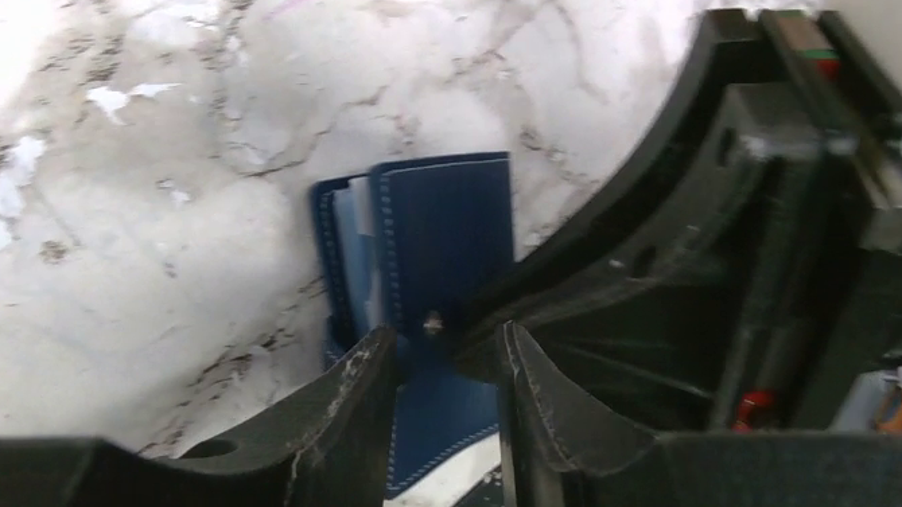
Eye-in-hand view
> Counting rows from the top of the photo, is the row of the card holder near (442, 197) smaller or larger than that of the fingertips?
The row number is smaller for the card holder near (442, 197).
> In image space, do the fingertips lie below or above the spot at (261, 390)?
The fingertips appear above the spot at (261, 390) in the picture.
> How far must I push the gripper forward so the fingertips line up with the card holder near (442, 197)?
5.2 centimetres more.
